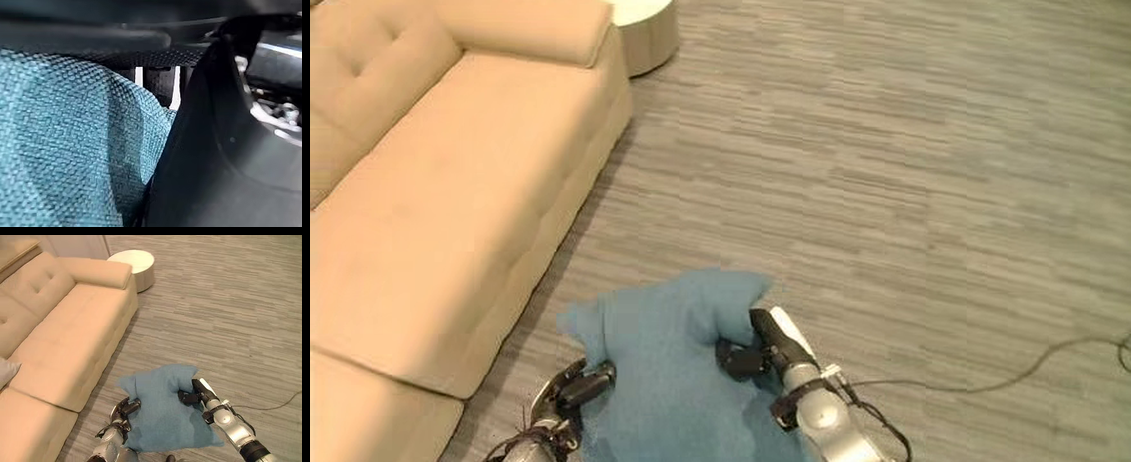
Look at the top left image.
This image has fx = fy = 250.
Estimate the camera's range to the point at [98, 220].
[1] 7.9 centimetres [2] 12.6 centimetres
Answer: 1
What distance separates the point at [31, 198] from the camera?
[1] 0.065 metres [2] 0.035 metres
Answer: 1
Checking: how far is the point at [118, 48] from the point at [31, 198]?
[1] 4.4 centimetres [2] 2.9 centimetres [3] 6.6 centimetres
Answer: 1
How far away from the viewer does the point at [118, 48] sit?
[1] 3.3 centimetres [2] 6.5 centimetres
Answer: 2
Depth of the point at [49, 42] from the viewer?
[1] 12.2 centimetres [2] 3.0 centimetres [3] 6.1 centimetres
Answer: 3
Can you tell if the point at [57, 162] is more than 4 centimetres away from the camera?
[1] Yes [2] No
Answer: 1
